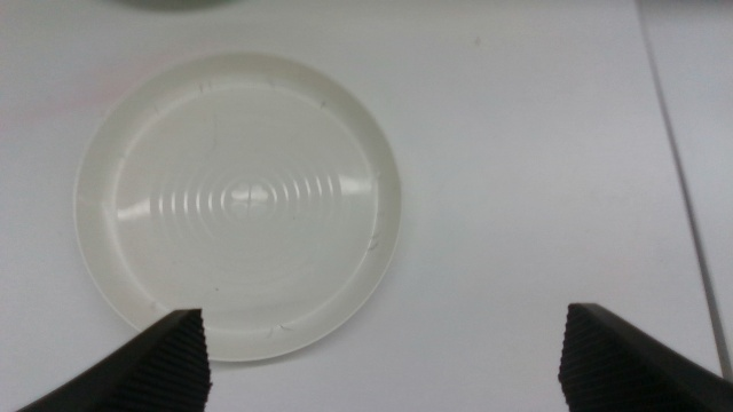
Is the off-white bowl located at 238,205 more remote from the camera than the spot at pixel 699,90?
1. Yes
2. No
2.
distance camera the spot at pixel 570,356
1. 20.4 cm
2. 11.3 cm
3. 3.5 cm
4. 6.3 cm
2.
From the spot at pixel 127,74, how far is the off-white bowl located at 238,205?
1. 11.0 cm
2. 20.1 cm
1.
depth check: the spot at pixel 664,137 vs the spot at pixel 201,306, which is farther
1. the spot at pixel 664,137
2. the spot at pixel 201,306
1.
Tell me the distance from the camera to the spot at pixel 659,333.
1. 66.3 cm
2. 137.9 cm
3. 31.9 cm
3.
